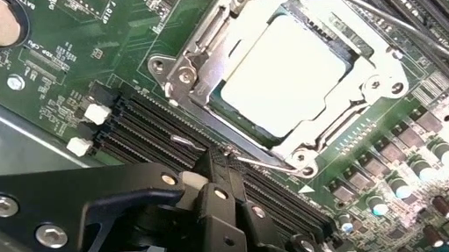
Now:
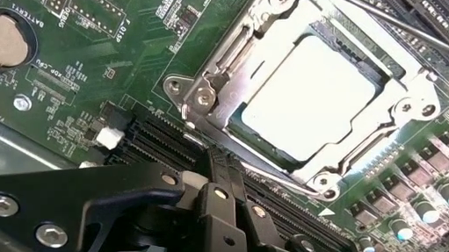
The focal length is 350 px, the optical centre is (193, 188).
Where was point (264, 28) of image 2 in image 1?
[239, 9]
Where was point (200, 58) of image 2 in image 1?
[182, 38]
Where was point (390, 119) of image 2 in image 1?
[362, 97]
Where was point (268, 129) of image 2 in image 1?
[248, 107]
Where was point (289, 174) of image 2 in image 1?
[268, 150]
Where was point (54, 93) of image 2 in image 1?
[46, 73]
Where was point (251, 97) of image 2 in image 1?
[230, 75]
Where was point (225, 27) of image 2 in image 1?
[204, 9]
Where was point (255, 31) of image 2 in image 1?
[231, 11]
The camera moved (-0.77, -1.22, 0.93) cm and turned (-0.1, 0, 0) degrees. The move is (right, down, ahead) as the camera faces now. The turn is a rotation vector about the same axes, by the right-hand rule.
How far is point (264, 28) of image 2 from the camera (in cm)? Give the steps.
In image 1: (239, 9)
Lens distortion: small
Corrected for the turn = (239, 9) rotated by (0.1, 0, 0) degrees = (239, 8)
Shift in x = 239 - 264 = -25 px
Pixels from centre = 239 - 193 = 46 px
Depth = (focal length * move right - pixels from centre * move ahead) / shift = (350 * (-0.77) - 46 * 0.93) / (-25) = (-269.5 - 42.78) / (-25) = -312.28 / (-25) = 12.5 cm
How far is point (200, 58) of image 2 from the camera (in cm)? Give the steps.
In image 1: (182, 38)
Lens distortion: small
Corrected for the turn = (182, 38) rotated by (0.1, 0, 0) degrees = (182, 37)
Shift in y = 37 - 58 = -21 px
Pixels from centre = 37 - 188 = -151 px
Depth = (focal length * move down - pixels from centre * move ahead) / shift = (350 * (-1.22) - (-151) * 0.93) / (-21) = (-427 - (-140.43)) / (-21) = -286.57 / (-21) = 13.6 cm
